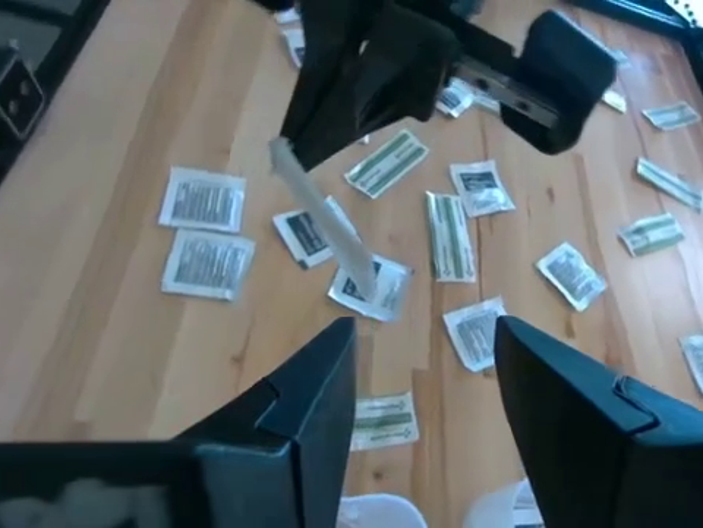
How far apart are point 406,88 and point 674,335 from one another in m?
0.368

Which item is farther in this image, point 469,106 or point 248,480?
point 469,106

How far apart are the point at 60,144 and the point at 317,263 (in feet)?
0.694

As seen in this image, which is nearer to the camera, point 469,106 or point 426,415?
point 426,415

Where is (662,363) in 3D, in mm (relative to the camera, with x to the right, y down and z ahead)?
(273, 87, 395)

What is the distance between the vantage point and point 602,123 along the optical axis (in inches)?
21.17

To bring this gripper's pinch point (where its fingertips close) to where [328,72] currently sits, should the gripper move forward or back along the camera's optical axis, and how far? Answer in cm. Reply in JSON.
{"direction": "forward", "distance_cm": 8.2}

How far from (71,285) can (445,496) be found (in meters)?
0.282

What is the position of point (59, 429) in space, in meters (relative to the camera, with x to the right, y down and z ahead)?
(-0.167, 0.095, 0.287)

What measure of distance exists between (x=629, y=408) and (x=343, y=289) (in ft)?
1.000

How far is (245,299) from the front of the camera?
0.346 m

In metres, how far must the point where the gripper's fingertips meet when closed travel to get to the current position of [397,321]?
0.256

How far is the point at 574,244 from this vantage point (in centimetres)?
43.8

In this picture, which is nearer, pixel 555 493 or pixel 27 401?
pixel 555 493

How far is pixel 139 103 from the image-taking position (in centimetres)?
40.8

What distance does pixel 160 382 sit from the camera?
309 millimetres

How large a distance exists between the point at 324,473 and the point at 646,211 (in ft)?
1.724

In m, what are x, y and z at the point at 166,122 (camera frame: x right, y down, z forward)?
(-0.152, -0.117, 0.404)

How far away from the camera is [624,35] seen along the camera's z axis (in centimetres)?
64.6

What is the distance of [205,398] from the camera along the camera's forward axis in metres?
0.310

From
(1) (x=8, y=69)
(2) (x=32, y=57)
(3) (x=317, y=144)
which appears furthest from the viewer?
(2) (x=32, y=57)

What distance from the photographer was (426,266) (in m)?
0.391

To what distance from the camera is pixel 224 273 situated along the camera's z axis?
1.152 feet

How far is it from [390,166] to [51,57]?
0.294m

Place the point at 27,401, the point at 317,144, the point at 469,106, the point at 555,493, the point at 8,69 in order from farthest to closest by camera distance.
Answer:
the point at 469,106
the point at 8,69
the point at 27,401
the point at 317,144
the point at 555,493

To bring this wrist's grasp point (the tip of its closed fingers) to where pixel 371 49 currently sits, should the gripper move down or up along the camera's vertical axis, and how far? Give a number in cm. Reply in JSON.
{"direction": "up", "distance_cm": 10.2}

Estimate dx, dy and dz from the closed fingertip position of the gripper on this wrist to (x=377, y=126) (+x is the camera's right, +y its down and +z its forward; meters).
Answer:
(-0.008, -0.079, 0.107)
